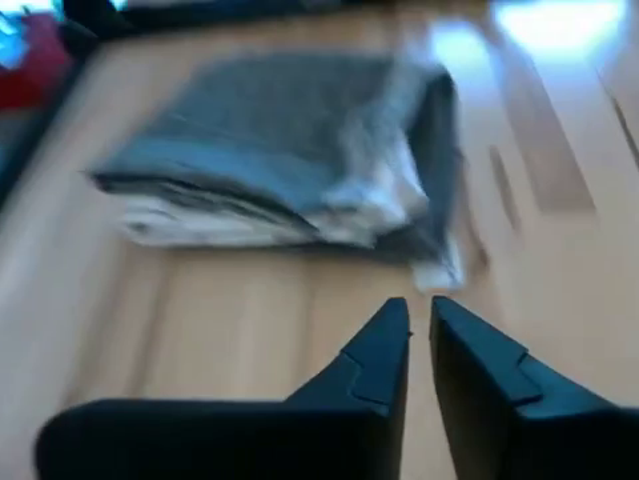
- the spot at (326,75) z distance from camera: 38.7 cm
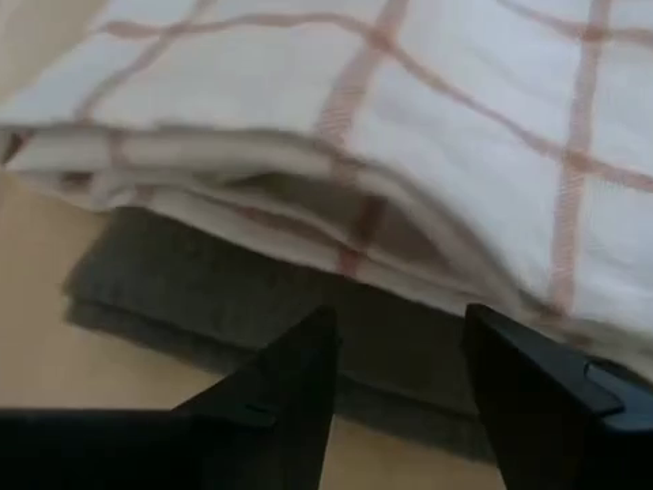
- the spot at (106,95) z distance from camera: 11.9 cm
